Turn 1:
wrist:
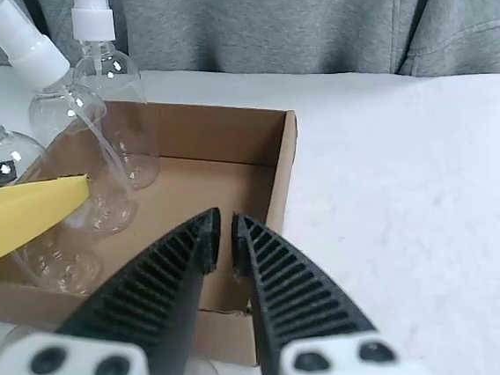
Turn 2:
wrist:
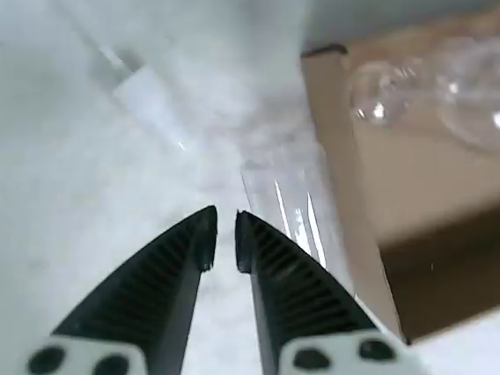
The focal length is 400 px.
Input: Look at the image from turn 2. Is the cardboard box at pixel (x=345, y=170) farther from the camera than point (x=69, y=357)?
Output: yep
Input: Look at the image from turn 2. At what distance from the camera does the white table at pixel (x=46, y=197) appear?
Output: 0.196m
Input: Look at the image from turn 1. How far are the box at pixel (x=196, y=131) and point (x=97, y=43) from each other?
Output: 0.102m
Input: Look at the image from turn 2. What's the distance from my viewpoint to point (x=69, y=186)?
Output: 0.197m
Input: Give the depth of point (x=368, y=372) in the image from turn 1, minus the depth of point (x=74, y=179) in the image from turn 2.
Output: -0.124m
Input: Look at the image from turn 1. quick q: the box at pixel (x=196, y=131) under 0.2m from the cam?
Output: nope
